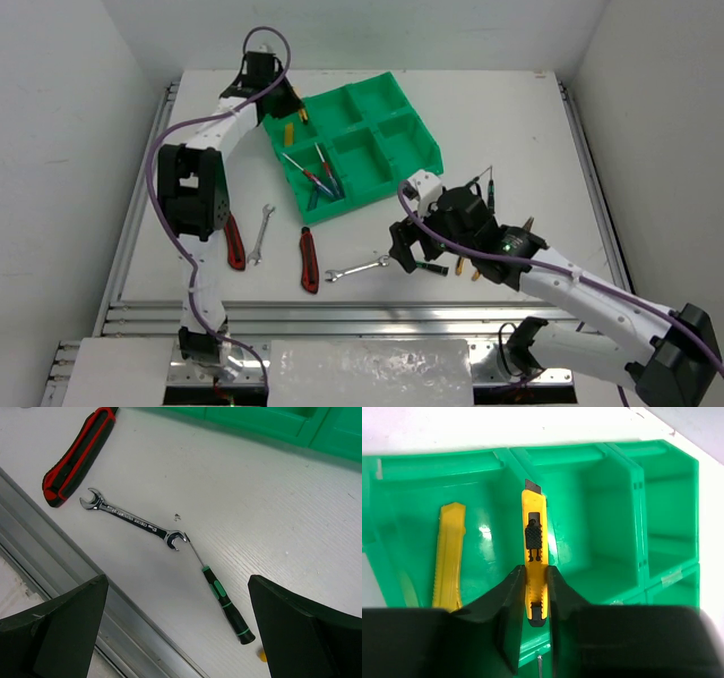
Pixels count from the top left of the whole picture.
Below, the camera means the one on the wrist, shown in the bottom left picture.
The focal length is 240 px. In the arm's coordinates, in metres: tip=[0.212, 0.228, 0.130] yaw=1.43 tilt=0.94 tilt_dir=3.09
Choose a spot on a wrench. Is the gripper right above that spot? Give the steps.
Wrench: pixel (131, 520)
Where the gripper would land: (192, 574)
Error right in the picture ≈ -0.075 m
Error up in the picture ≈ 0.067 m
Picture right, in the arm's axes = (cos(yaw), sin(yaw)) = (cos(1.43), sin(1.43)) = (0.140, 0.990)
Picture up, in the arm's axes = (-sin(yaw), cos(yaw)) = (-0.990, 0.140)
Move = error right * picture right + error up * picture up = -0.075 * (0.140, 0.990) + 0.067 * (-0.990, 0.140) = (-0.077, -0.065) m
Goal = tip + move = (0.212, 0.228) + (-0.077, -0.065) = (0.135, 0.163) m
Length of the move = sqrt((-0.077)^2 + (-0.065)^2) = 0.101 m
Lined up (within 0.02 m)? 0.101 >= 0.02, so no
